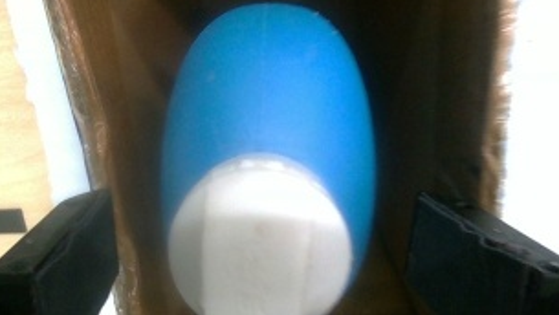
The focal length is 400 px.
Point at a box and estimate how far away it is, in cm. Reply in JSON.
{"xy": [416, 15], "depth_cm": 12.1}
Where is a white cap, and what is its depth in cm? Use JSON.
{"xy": [257, 242], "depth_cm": 5.3}
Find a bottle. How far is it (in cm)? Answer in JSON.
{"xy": [268, 184], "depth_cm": 5.4}
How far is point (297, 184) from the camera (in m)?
0.054
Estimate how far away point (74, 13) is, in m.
0.094
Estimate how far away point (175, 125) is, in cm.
8.0
